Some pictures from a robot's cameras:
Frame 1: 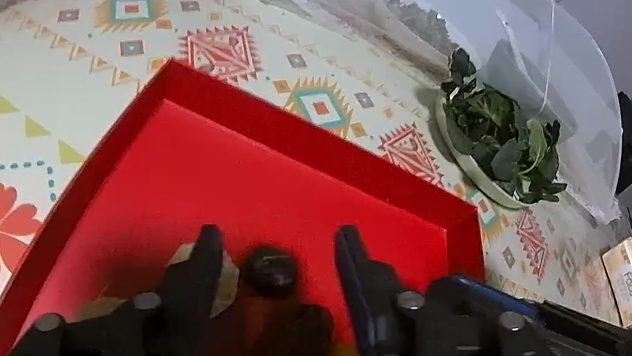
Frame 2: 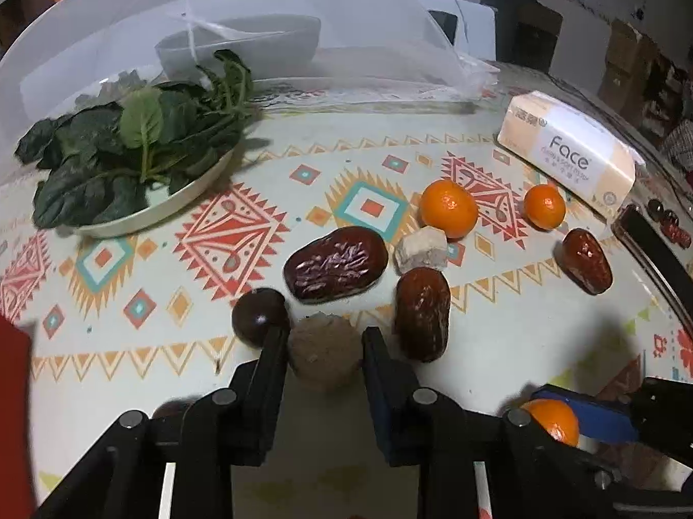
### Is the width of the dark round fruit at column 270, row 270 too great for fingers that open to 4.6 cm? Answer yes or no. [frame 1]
No.

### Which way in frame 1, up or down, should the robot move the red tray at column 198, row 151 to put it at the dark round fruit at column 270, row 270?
down

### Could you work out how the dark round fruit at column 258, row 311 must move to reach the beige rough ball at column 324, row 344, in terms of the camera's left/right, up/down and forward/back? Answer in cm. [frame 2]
right by 2.8, down by 0.8 and back by 2.1

